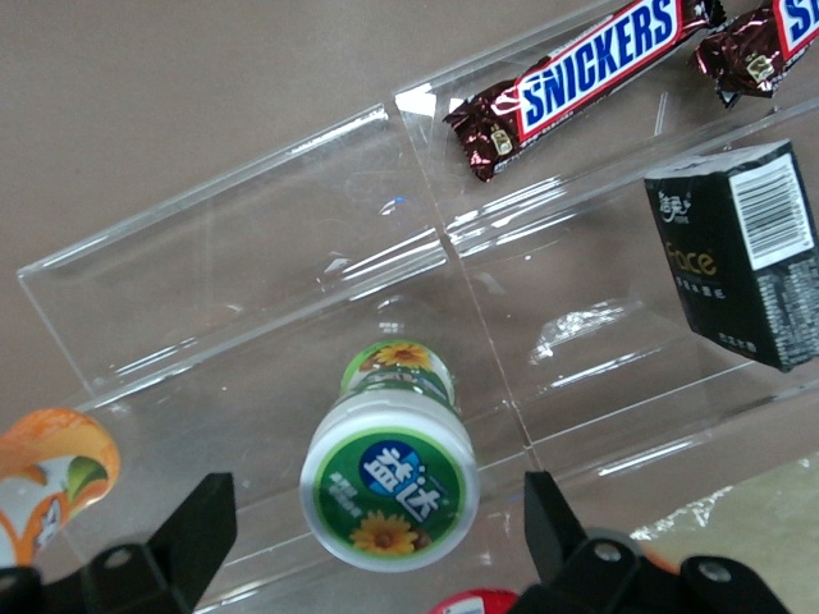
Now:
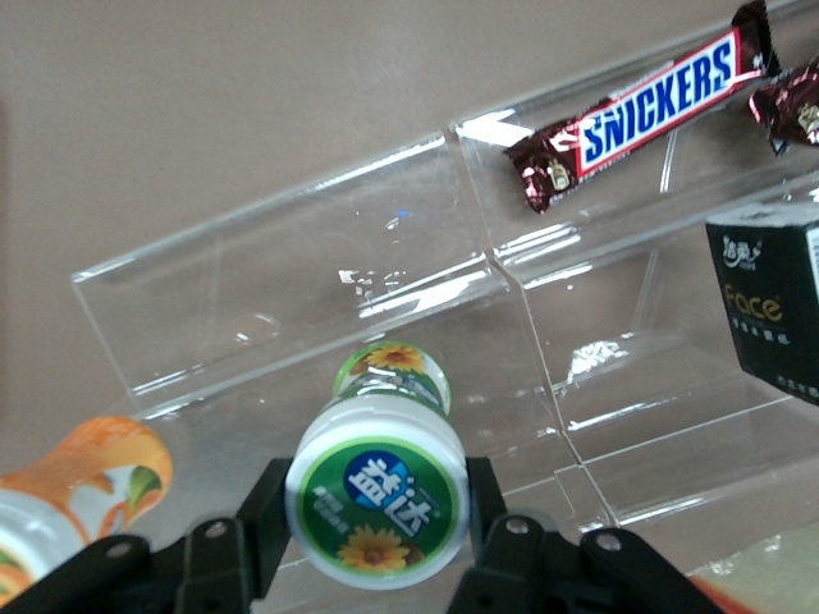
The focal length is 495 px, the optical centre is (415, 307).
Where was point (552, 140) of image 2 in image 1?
[491, 104]
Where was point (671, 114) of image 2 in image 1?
[612, 70]
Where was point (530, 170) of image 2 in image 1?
[472, 137]
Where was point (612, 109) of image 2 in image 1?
[551, 68]
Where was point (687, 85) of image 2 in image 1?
[627, 38]
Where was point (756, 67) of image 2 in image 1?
[699, 15]
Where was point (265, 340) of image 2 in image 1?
[220, 326]
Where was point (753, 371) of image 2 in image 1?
[699, 331]
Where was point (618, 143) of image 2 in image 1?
[560, 104]
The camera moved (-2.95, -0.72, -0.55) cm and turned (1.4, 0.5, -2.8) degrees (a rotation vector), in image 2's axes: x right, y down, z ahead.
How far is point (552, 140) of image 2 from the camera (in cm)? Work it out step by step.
Match in image 1: (491, 104)
Lens distortion: small
Without the rotation = (491, 104) rotated by (-1.4, -0.5, 2.8) degrees = (495, 122)
Parallax in x = 495 - 552 = -57 px
Pixels from centre = 495 - 415 = 80 px
Depth = (focal length * move right - pixels from centre * move ahead) / parallax = (495 * (-2.95) - 80 * (-0.55)) / (-57) = (-1460.25 - (-44)) / (-57) = -1416.25 / (-57) = 24.8 cm
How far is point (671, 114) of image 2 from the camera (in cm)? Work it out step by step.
Match in image 1: (612, 70)
Lens distortion: small
Without the rotation = (612, 70) rotated by (-1.4, -0.5, 2.8) degrees = (616, 95)
Parallax in x = 616 - 671 = -55 px
Pixels from centre = 616 - 415 = 201 px
Depth = (focal length * move right - pixels from centre * move ahead) / parallax = (495 * (-2.95) - 201 * (-0.55)) / (-55) = (-1460.25 - (-110.55)) / (-55) = -1349.7 / (-55) = 24.5 cm
